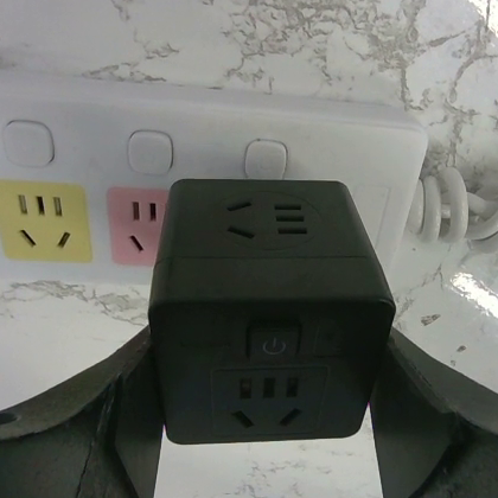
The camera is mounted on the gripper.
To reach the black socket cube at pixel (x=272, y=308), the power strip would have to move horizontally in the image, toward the right.
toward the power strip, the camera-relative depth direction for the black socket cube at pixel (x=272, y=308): farther
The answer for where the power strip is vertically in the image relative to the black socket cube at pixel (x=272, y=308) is up.
